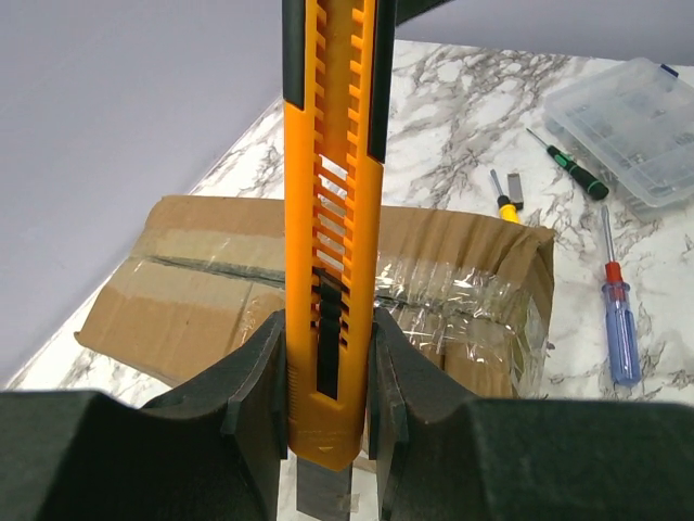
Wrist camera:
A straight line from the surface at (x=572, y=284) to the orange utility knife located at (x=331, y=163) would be 40.7 cm long.
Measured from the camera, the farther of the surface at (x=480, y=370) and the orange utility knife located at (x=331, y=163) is the surface at (x=480, y=370).
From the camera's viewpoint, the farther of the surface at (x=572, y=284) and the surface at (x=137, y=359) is the surface at (x=572, y=284).
